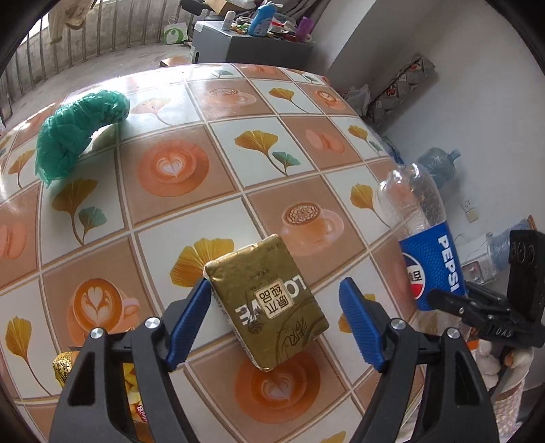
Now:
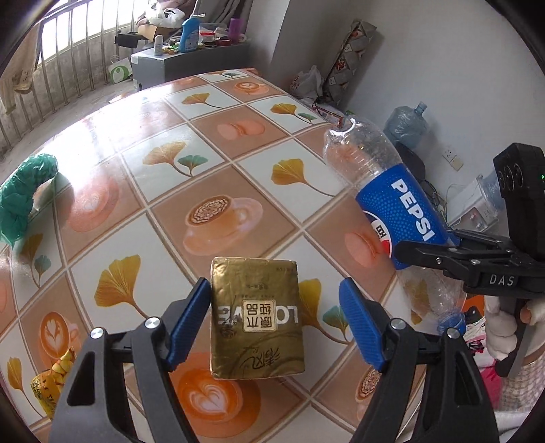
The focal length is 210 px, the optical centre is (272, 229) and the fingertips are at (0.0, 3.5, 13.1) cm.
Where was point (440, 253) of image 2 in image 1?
[463, 304]
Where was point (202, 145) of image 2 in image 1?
[293, 146]
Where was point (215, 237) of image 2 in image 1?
[306, 240]
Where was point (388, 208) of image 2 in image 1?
[430, 258]
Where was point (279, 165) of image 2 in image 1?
[355, 188]
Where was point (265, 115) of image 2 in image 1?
[344, 134]
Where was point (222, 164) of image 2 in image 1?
[312, 172]
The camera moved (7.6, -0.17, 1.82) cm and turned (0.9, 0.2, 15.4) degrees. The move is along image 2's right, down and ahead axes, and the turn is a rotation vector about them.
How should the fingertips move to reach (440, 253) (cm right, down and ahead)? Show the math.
Same point in image 1: (463, 304)
Lens distortion: too large to triangulate
Depth by eye ≈ 11.1 cm
Right of the camera ≈ 11.7 cm
Down from the camera ≈ 1.7 cm
From the fingertips = (right, down, depth) - fingertips = (11.7, 1.7, 11.1) - (0.0, 3.5, 13.1) = (11.7, -1.8, -2.0) cm
Would closing now pinch that exact spot? no
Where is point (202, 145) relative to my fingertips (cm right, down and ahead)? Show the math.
Same point in image 1: (293, 146)
Lens distortion: too large to triangulate
Depth by eye ≈ 21.1 cm
Right of the camera ≈ -7.8 cm
Down from the camera ≈ -9.3 cm
From the fingertips = (right, down, depth) - fingertips = (-7.8, -9.3, 21.1) - (0.0, 3.5, 13.1) = (-7.8, -12.8, 8.0) cm
Would closing now pinch that exact spot? no
